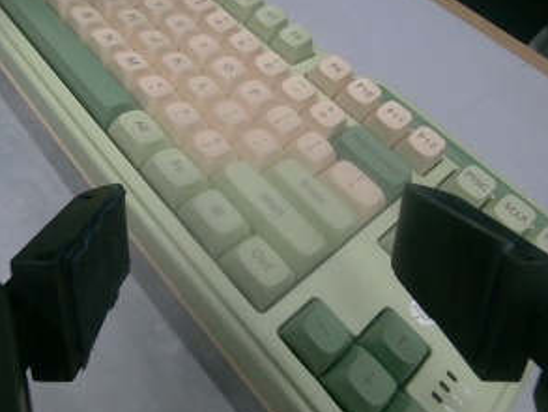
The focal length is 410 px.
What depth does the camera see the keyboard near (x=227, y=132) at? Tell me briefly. Estimated at 17 cm.
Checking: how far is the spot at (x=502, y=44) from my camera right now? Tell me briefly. It's roughly 42 cm from the lens.
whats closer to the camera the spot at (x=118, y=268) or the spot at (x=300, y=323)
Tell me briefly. It looks like the spot at (x=118, y=268) is nearer.
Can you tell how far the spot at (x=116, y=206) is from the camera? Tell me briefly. Around 9 cm.
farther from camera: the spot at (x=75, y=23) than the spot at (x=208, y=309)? yes
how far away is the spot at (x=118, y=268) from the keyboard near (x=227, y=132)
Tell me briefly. Just about 9 cm.
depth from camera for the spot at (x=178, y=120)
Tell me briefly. About 16 cm from the camera.
